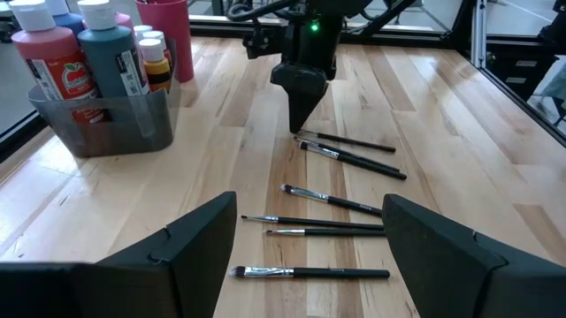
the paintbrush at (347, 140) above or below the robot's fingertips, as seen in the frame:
Above
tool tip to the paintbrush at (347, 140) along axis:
27.8cm
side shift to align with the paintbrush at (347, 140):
Right: 7.3cm
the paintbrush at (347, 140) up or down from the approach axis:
Down
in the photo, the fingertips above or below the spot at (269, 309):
Above
